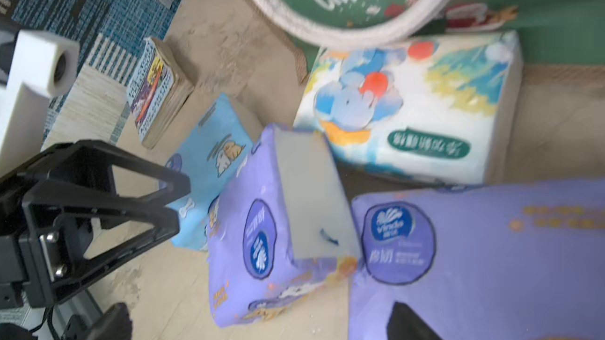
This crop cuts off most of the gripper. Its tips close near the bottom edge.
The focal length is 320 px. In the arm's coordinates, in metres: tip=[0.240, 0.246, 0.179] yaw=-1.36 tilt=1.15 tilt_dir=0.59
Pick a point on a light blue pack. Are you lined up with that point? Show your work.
Light blue pack: pixel (209, 156)
Where the gripper would land if lowered vertically: (390, 339)
Gap right in the image ≈ -0.153 m
Gap up in the image ≈ 0.154 m
Image right, in the arm's axes = (cos(yaw), sin(yaw)) = (cos(-1.36), sin(-1.36)) = (0.209, -0.978)
Image up, in the arm's axes = (-sin(yaw), cos(yaw)) = (0.978, 0.209)
Move = gap right × image right + gap up × image up = -0.153 × (0.209, -0.978) + 0.154 × (0.978, 0.209) = (0.119, 0.182) m
New position = tip + move = (0.240, 0.246) + (0.119, 0.182) = (0.359, 0.428) m
Distance to move = √(0.119² + 0.182²) = 0.217 m
Lined up (within 0.02 m)? 0.217 ≥ 0.02, so no
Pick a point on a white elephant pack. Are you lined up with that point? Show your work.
White elephant pack: pixel (409, 106)
Where the gripper would land if lowered vertically: (390, 339)
Gap right in the image ≈ 0.039 m
Gap up in the image ≈ 0.121 m
Image right, in the arm's axes = (cos(yaw), sin(yaw)) = (cos(-1.36), sin(-1.36)) = (0.209, -0.978)
Image up, in the arm's axes = (-sin(yaw), cos(yaw)) = (0.978, 0.209)
Move = gap right × image right + gap up × image up = 0.039 × (0.209, -0.978) + 0.121 × (0.978, 0.209) = (0.126, -0.013) m
New position = tip + move = (0.240, 0.246) + (0.126, -0.013) = (0.366, 0.233) m
Distance to move = √(0.126² + (-0.013)²) = 0.127 m
Lined up (within 0.02 m)? 0.127 ≥ 0.02, so no
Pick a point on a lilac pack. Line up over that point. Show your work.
Lilac pack: pixel (543, 273)
Where the gripper would land if lowered vertically: (390, 339)
Gap right in the image ≈ 0.071 m
Gap up in the image ≈ 0.022 m
Image right, in the arm's axes = (cos(yaw), sin(yaw)) = (cos(-1.36), sin(-1.36)) = (0.209, -0.978)
Image up, in the arm's axes = (-sin(yaw), cos(yaw)) = (0.978, 0.209)
Move = gap right × image right + gap up × image up = 0.071 × (0.209, -0.978) + 0.022 × (0.978, 0.209) = (0.036, -0.065) m
New position = tip + move = (0.240, 0.246) + (0.036, -0.065) = (0.276, 0.181) m
Distance to move = √(0.036² + (-0.065)²) = 0.074 m
Lined up already (within 0.02 m)? 0.074 ≥ 0.02, so no
